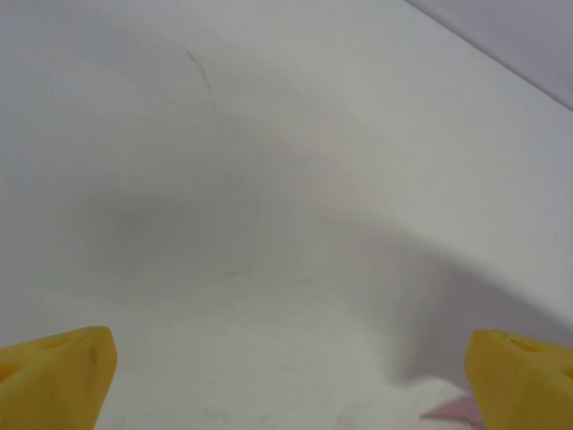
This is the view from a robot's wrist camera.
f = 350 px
- Distance of the point at (385, 399) from camera < 10 centimeters? Return a boolean.
- false
- Distance of the point at (389, 75) from camera < 74 centimeters? Return a boolean.
- true
- Distance of the point at (366, 384) from camera < 50 centimeters? Return a boolean.
- true
- Distance of the point at (229, 237) from camera < 30 centimeters? Return a boolean.
- true
- Distance of the point at (502, 14) from camera < 20 centimeters? Return a boolean.
- false
- Distance of the point at (266, 198) from camera < 50 centimeters? Return a boolean.
- true
- What is the depth value of the point at (67, 206)?
- Depth: 16.7 centimeters.
